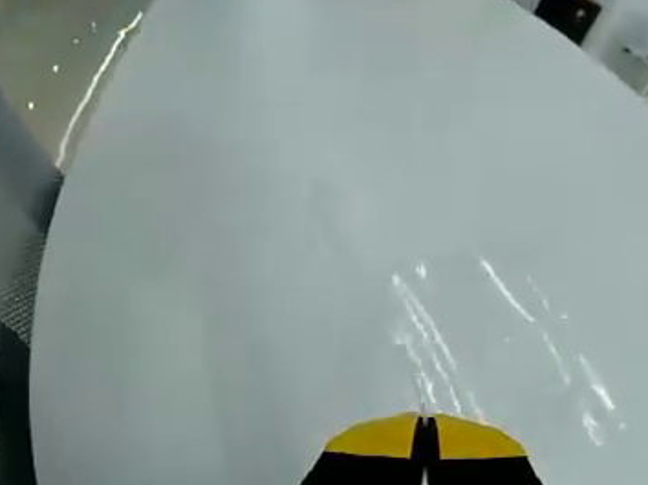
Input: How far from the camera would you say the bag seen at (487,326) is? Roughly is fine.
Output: 10 in.
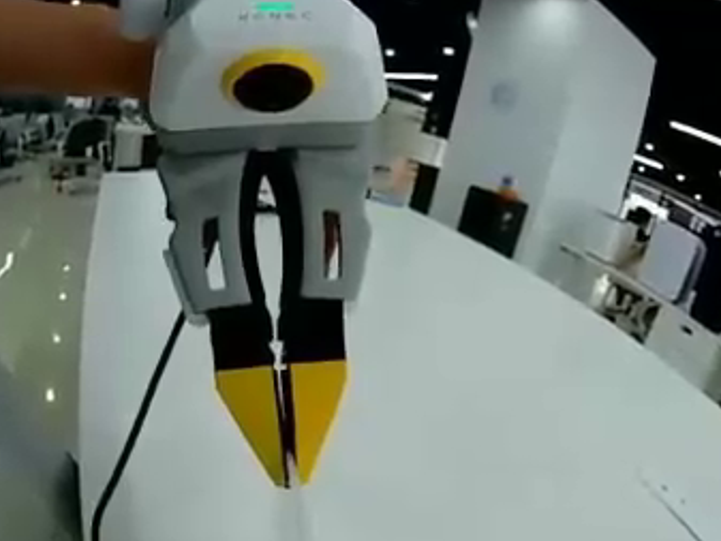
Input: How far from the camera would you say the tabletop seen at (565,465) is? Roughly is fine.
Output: 17 in.
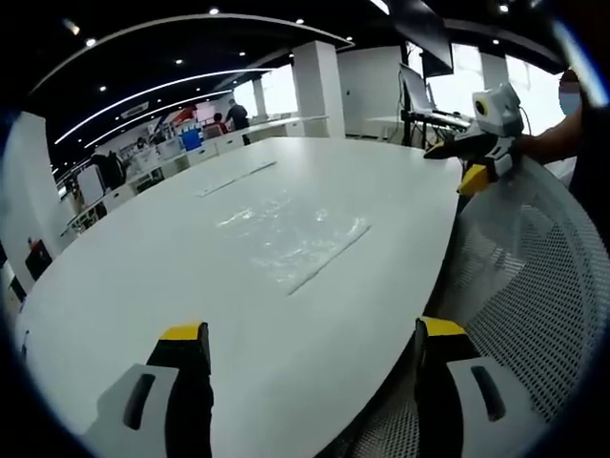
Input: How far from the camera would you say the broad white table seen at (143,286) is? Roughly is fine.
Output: 10 in.
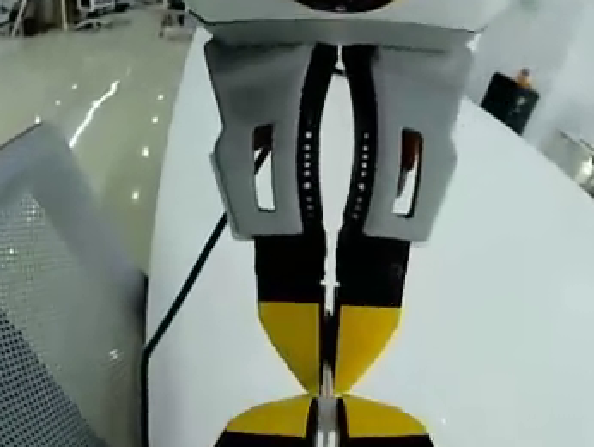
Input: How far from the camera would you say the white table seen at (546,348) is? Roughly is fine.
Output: 13 in.
